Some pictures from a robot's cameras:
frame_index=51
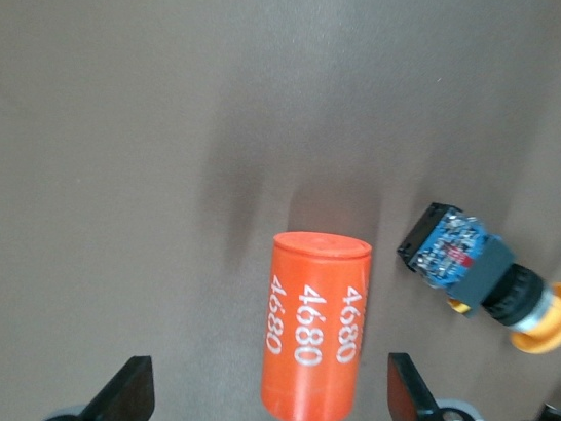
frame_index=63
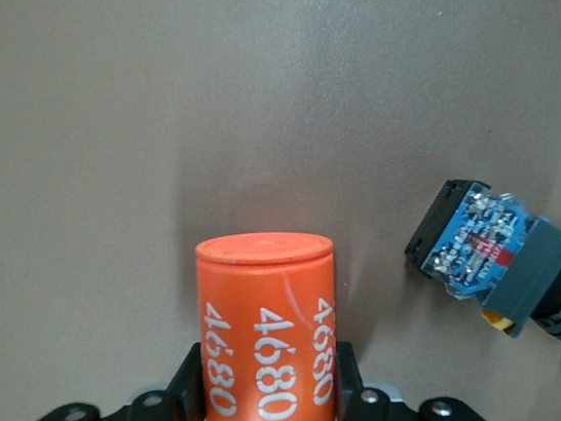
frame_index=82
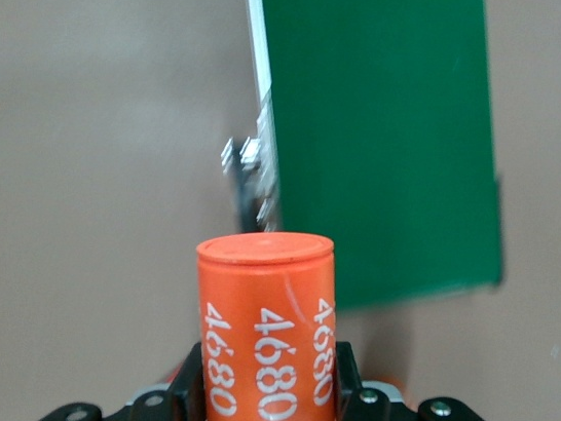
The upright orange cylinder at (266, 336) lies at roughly 4 inches from the camera.
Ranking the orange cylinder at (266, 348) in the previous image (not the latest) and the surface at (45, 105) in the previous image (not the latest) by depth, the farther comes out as the surface at (45, 105) in the previous image (not the latest).
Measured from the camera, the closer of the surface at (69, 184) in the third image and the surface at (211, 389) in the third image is the surface at (211, 389) in the third image.
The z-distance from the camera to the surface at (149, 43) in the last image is 12 inches.
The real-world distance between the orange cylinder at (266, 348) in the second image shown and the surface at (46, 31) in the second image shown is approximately 6 inches.
